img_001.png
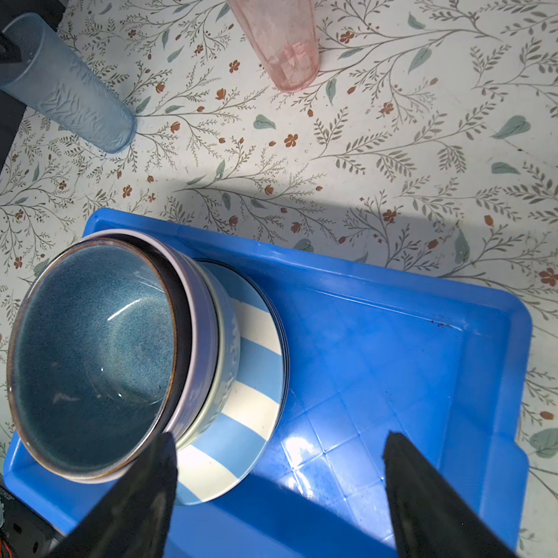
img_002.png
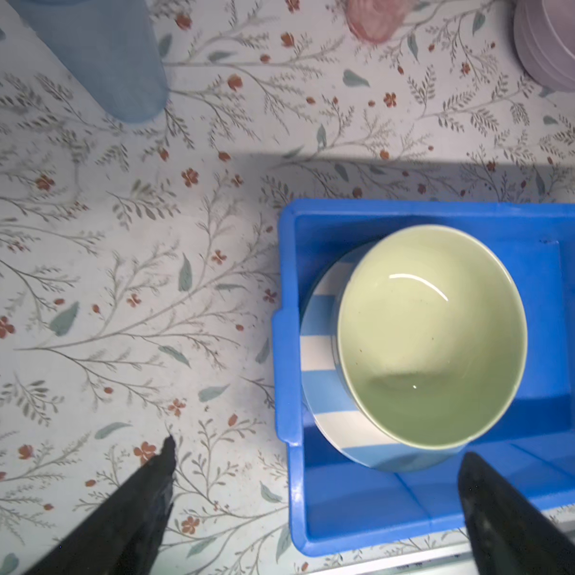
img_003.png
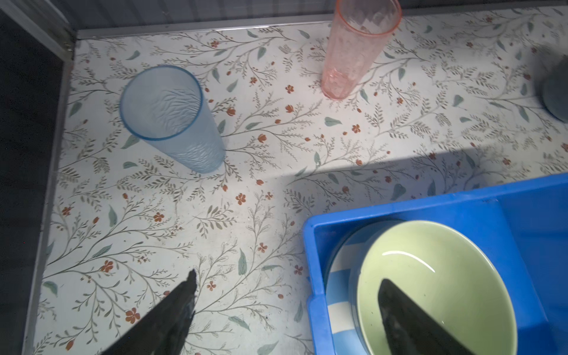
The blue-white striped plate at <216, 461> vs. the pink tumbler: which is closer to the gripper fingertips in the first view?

The blue-white striped plate.

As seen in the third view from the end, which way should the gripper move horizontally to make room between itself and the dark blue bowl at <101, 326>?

Right.

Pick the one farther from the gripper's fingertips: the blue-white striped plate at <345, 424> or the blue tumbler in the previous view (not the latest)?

The blue tumbler.

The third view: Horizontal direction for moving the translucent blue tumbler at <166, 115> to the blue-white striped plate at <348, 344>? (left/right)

Right.

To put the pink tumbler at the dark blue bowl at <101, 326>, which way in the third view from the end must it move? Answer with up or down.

Down.

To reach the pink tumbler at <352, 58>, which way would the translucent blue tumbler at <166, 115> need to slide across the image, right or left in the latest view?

Right.

